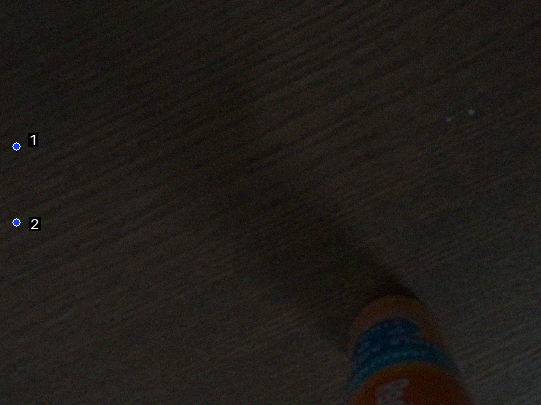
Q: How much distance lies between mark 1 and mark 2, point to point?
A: approx. 2.2 cm
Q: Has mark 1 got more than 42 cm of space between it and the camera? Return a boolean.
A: false
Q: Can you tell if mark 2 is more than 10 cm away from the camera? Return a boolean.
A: true
